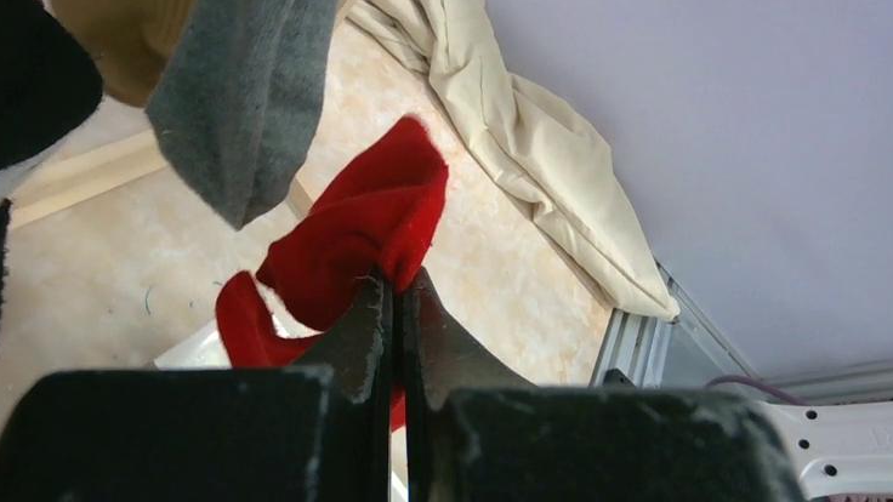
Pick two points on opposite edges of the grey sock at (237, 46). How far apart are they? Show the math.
Physical size ≈ 4.1 cm
Edge pixels: (188, 24), (324, 86)
Size in pixels = sqrt((324 - 188)^2 + (86 - 24)^2) = 149 px
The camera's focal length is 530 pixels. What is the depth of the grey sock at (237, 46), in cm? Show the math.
Distance = focal length * physical size / size in pixels = 530 * 4.1 / 149 = 14.6 cm
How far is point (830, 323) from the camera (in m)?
0.65
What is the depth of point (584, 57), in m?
0.62
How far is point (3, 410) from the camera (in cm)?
28.1
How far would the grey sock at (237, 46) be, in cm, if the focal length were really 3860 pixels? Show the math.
Distance = focal length * physical size / size in pixels = 3860 * 4.1 / 149 = 106.2 cm
